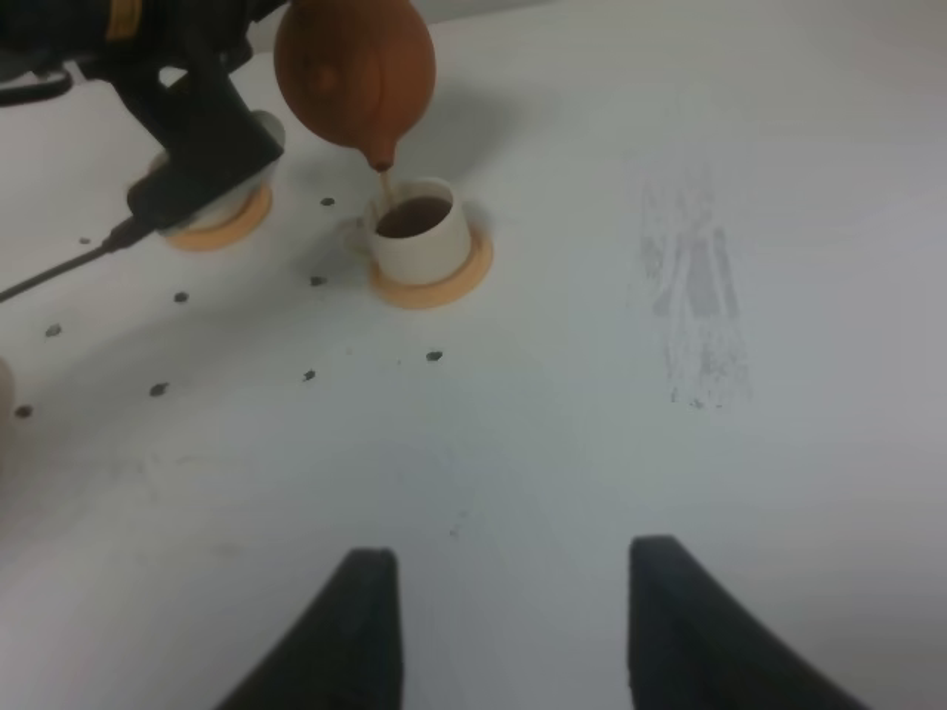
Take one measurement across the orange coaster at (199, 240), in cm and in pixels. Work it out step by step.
Physical size ≈ 6.4 cm
Edges: (183, 249), (270, 202)
Size in pixels = √((270 - 183)² + (249 - 202)²) = 99 px
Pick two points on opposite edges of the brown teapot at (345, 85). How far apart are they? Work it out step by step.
Physical size ≈ 7.0 cm
Edges: (280, 85), (432, 85)
Size in pixels = 432 - 280 = 152 px
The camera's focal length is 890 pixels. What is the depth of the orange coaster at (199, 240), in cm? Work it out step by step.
Depth = focal length × physical size / size in pixels = 890 × 6.4 / 99 = 57.5 cm
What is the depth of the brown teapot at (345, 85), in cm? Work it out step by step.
Depth = focal length × physical size / size in pixels = 890 × 7.0 / 152 = 41.0 cm
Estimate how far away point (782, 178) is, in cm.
50.9
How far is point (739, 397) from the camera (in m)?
0.420
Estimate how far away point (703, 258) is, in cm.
48.3
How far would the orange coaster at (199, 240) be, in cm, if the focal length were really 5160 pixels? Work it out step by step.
Depth = focal length × physical size / size in pixels = 5160 × 6.4 / 99 = 333.6 cm
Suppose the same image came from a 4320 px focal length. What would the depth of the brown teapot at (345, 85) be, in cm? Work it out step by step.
Depth = focal length × physical size / size in pixels = 4320 × 7.0 / 152 = 198.9 cm
